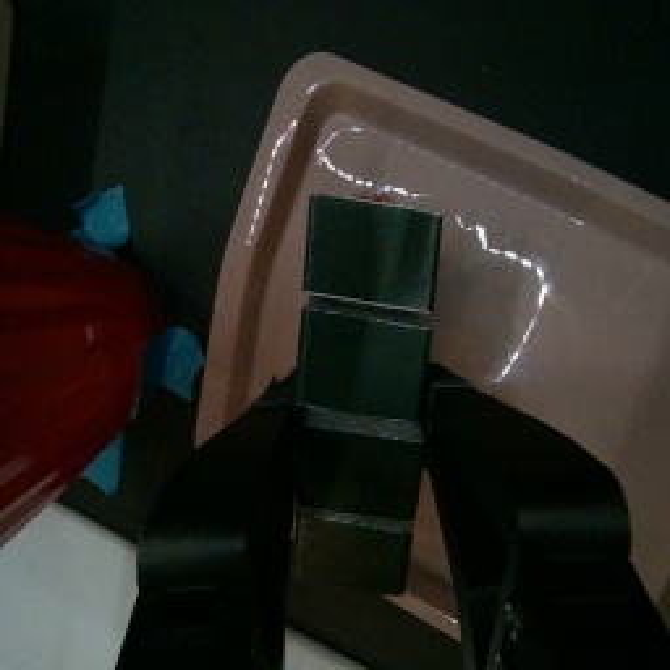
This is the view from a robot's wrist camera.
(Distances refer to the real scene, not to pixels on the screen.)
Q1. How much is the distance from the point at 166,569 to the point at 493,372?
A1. About 144 mm

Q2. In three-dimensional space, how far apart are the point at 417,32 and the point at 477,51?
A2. About 26 mm

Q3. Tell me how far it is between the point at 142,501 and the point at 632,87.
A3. About 257 mm

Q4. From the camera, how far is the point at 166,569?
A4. About 70 mm

